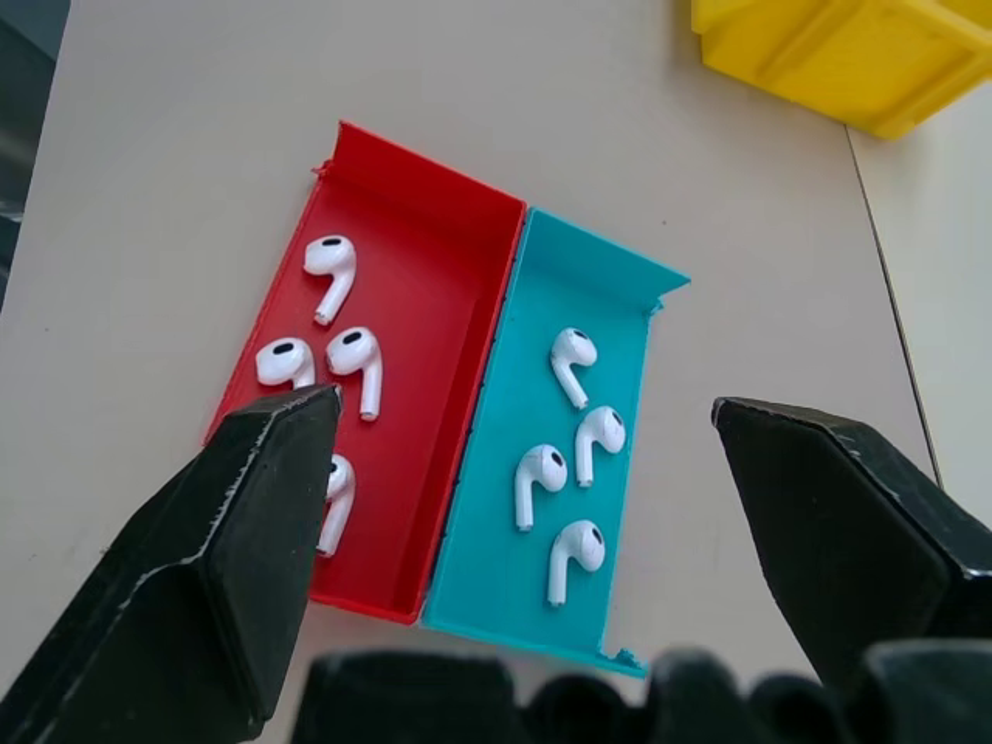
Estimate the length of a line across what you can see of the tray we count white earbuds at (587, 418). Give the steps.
Physical span: about 14.8 cm
Endpoints: (531, 648), (628, 251)
Apparent span = sqrt((628 - 531)^2 + (648 - 251)^2) = 409 px
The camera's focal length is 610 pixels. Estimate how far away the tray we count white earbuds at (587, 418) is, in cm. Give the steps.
Distance = focal length * physical span / apparent span = 610 * 14.8 / 409 = 22.1 cm
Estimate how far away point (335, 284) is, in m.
0.212
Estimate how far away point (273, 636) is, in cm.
7.1
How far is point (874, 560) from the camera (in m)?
0.066
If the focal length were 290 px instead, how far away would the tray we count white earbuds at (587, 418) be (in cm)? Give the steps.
Distance = focal length * physical span / apparent span = 290 * 14.8 / 409 = 10.5 cm
